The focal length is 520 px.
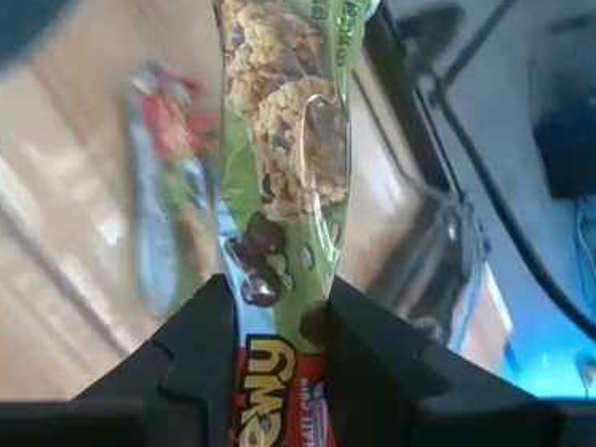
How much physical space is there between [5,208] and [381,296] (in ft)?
0.848

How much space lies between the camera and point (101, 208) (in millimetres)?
229

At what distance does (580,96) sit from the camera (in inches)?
122.34

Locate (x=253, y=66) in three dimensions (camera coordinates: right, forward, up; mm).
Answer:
(-8, 88, 27)

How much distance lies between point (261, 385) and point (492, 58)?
9.804 ft

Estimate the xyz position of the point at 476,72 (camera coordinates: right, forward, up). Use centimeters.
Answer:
(84.8, 262.0, 73.1)

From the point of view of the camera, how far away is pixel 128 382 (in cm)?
6.0

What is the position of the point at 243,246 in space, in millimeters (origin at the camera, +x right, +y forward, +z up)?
(-9, 87, -4)

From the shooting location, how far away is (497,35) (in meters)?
2.842

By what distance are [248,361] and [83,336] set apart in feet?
0.532

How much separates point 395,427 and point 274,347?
0.025 m

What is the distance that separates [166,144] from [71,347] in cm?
10.8

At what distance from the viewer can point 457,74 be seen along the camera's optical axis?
246.7 centimetres

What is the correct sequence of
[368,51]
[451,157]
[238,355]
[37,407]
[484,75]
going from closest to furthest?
[37,407]
[238,355]
[368,51]
[451,157]
[484,75]

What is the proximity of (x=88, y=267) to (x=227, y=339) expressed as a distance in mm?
166

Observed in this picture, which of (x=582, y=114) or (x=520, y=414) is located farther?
(x=582, y=114)

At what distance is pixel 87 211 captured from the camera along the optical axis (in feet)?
0.733

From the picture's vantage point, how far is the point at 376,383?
2.80 inches

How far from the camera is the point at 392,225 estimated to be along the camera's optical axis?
409 mm

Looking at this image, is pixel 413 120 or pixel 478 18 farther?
pixel 478 18

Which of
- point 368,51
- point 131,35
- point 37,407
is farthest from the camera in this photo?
point 368,51

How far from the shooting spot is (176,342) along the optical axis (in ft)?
0.237
